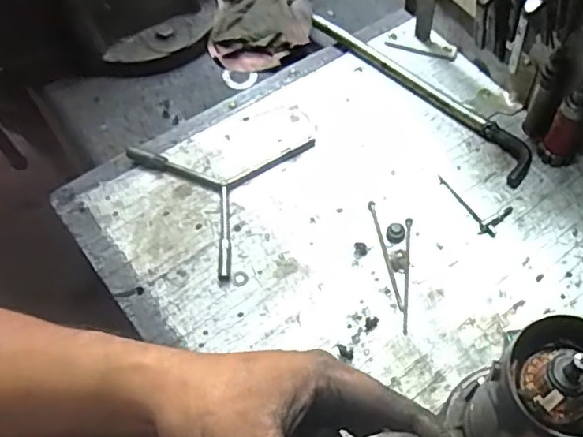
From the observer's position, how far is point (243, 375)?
313mm

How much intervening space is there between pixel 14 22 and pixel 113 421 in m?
0.635

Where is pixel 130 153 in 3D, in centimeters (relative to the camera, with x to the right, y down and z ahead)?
(-19.5, -7.8, 78.2)

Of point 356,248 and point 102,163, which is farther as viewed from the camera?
point 102,163

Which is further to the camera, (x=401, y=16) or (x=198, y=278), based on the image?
(x=401, y=16)

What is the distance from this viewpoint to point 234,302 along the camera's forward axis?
0.667 metres

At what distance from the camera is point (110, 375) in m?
0.338

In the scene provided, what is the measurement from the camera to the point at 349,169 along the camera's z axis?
2.469ft

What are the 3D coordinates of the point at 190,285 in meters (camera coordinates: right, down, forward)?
(-0.110, 0.078, 0.682)

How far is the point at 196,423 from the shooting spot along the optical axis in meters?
0.300

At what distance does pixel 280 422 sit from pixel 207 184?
1.605 feet

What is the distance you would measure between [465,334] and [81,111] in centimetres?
59.8

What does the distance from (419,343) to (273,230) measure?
223 millimetres

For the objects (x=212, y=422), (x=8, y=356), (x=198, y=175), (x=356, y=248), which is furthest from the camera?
(x=198, y=175)

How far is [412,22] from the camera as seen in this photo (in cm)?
88.8

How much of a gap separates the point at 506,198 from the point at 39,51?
2.132 ft

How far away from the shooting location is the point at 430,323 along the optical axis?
0.625 meters

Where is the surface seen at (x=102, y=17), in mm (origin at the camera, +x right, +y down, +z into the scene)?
(-238, -258, 833)

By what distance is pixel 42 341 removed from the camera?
364 millimetres

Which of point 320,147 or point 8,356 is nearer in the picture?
point 8,356

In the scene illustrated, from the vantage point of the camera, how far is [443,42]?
2.803ft

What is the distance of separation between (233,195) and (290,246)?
3.98 inches

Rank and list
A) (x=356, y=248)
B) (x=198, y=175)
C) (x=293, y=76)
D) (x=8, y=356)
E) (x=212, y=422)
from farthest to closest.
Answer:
(x=293, y=76)
(x=198, y=175)
(x=356, y=248)
(x=8, y=356)
(x=212, y=422)
